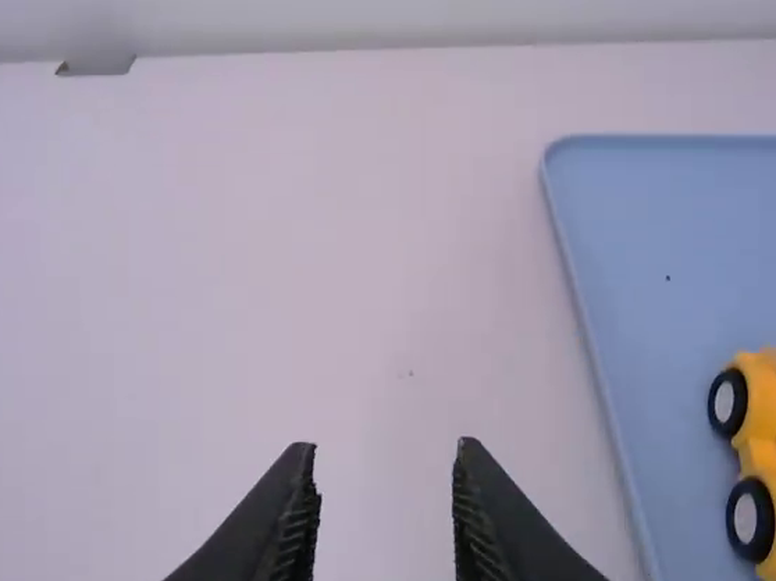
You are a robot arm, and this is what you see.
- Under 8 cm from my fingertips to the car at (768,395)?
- no
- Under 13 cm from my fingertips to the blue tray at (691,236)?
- no
